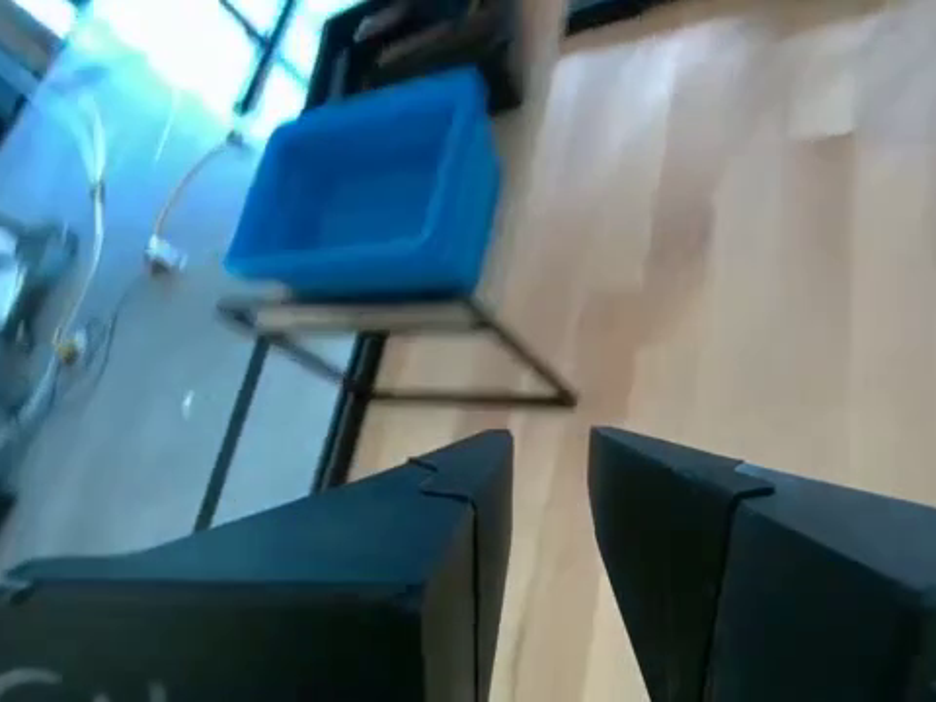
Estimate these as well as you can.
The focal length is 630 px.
Operator: How much is the width of the blue basket at x=369, y=211?
A: 7.4 centimetres
B: 16.0 centimetres
Robot: B
Operator: distance from camera to the blue basket at x=369, y=211?
A: 42.4 centimetres
B: 6.1 centimetres
C: 11.7 centimetres
D: 22.3 centimetres
Robot: A
